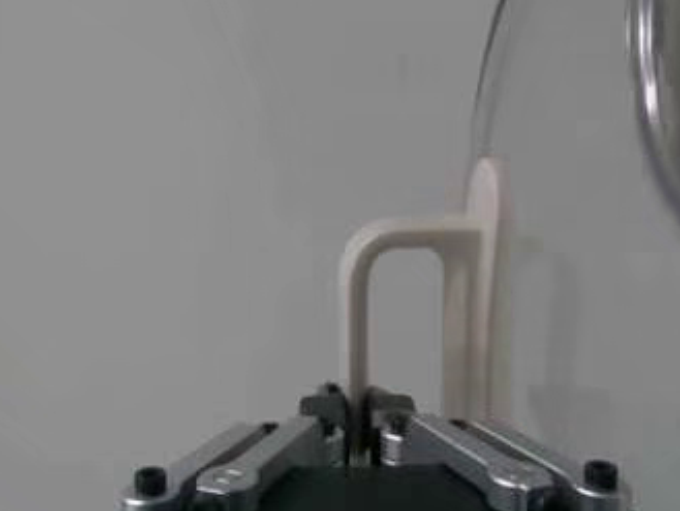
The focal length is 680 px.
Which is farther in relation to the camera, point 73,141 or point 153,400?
point 153,400

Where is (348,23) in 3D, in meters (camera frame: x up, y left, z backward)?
(0.174, -0.006, -0.509)

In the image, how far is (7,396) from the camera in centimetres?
56.0

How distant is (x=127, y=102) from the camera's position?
1.693 feet

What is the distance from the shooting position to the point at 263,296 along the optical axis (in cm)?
54.5

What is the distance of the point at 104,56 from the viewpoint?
20.07 inches

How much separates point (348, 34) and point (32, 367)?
0.371m

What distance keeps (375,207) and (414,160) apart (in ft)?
0.156

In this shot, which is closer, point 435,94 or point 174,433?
point 435,94

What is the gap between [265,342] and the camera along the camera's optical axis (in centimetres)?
55.2

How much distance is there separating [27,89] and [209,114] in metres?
0.143

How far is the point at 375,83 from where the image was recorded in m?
0.517

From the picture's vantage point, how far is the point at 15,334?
0.550m

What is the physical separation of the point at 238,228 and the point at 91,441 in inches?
8.76

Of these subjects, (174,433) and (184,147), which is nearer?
(184,147)

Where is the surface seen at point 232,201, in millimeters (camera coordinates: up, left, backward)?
(42, 85, -531)

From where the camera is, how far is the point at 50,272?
21.25 inches
